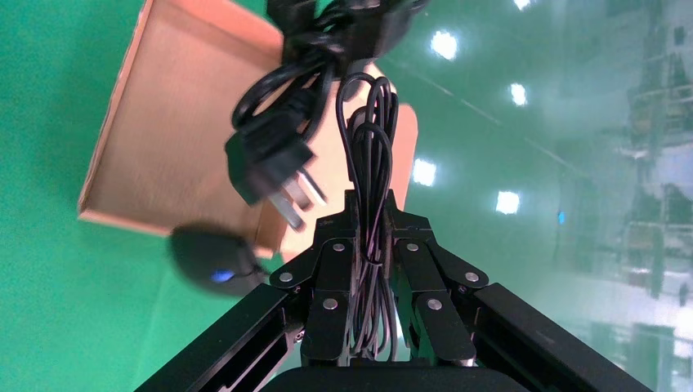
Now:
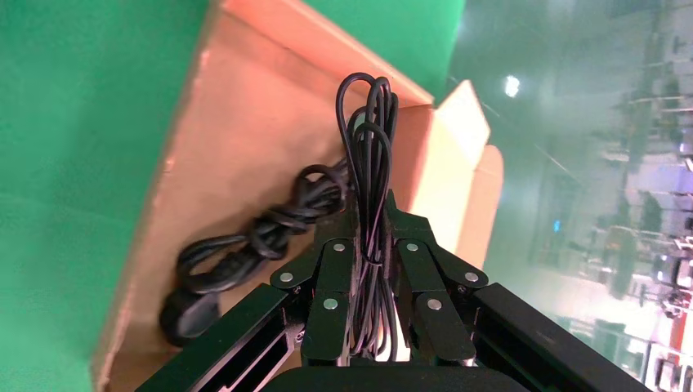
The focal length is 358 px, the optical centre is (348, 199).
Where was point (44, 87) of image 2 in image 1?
[52, 50]
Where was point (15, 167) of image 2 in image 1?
[38, 94]
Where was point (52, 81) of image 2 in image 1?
[57, 47]
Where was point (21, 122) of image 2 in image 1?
[40, 69]
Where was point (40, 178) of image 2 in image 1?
[51, 101]
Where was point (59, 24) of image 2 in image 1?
[60, 16]
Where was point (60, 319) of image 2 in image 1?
[65, 187]
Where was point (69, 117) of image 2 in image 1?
[67, 67]
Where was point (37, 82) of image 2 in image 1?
[48, 47]
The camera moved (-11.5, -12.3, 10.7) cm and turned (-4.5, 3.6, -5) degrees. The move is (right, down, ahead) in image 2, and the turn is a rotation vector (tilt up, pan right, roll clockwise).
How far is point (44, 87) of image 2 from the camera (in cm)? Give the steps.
Same point in image 1: (52, 50)
Lens distortion: small
Corrected for the turn = (52, 50) rotated by (4.5, -3.6, 5) degrees = (16, -23)
Parallax in y = -23 − 87 = -110 px
Pixels from centre = -23 − 199 = -222 px
Depth = (focal length × move down − pixels from centre × move ahead) / parallax = (358 × (-12.3) − (-222) × 10.7) / (-110) = (-4403.4 − (-2375.4)) / (-110) = -2028 / (-110) = 18.4 cm
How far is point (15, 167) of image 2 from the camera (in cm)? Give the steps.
Same point in image 1: (38, 94)
Lens distortion: small
Corrected for the turn = (38, 94) rotated by (4.5, -3.6, 5) degrees = (-2, 25)
Parallax in y = 25 − 167 = -142 px
Pixels from centre = 25 − 199 = -174 px
Depth = (focal length × move down − pixels from centre × move ahead) / parallax = (358 × (-12.3) − (-174) × 10.7) / (-142) = (-4403.4 − (-1861.8)) / (-142) = -2541.6 / (-142) = 17.9 cm
